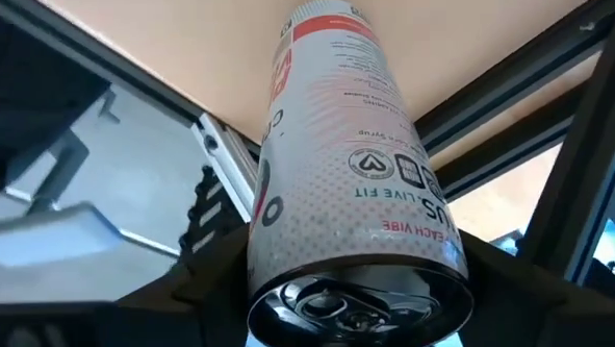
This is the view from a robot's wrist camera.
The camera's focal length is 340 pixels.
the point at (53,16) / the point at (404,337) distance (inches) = 8
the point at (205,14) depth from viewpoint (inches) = 7
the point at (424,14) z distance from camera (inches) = 7
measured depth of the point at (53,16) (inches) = 7
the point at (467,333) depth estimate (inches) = 3
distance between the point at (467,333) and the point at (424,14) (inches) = 6
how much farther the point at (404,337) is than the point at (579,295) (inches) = 1
